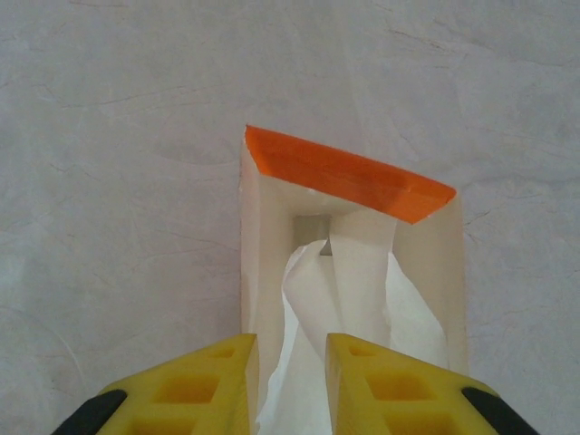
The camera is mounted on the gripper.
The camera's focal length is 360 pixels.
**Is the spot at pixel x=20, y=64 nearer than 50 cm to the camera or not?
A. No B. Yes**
B

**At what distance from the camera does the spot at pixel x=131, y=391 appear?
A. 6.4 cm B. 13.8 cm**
A

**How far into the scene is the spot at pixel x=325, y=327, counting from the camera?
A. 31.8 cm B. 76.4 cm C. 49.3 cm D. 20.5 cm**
D

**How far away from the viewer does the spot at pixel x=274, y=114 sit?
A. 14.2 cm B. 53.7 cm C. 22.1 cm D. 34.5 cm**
C

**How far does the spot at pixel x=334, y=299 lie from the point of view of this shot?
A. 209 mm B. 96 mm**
A

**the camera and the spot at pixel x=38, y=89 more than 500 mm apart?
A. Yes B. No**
B

